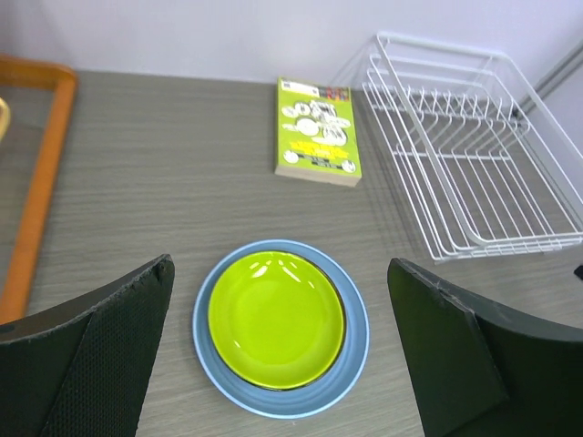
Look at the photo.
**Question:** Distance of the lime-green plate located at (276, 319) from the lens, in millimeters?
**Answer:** Maybe 401 millimeters.

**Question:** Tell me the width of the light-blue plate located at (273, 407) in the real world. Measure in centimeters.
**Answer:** Something like 19.8 centimeters.

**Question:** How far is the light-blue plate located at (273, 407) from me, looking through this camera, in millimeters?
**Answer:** Around 352 millimeters.

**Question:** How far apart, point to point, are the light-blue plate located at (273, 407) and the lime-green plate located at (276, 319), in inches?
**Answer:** Around 3.5 inches, point to point.

